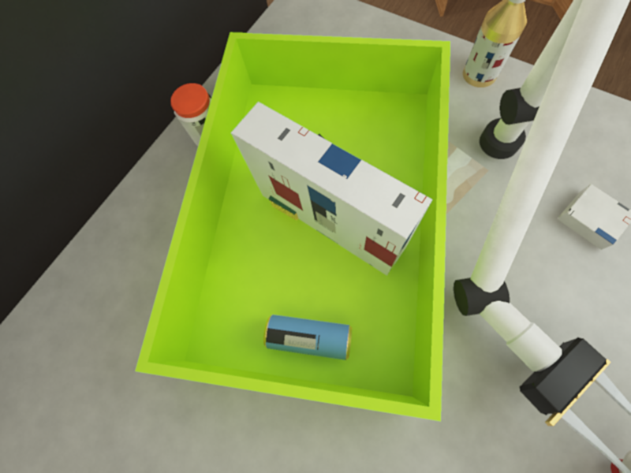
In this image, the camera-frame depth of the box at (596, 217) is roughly 584 millimeters.
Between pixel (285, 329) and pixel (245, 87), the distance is 500 millimeters.
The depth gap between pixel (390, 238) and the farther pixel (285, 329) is 93 millimeters.
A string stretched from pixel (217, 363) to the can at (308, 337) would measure 169 millimeters.
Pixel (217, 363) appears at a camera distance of 582 millimeters.
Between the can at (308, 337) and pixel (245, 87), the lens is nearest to the can at (308, 337).
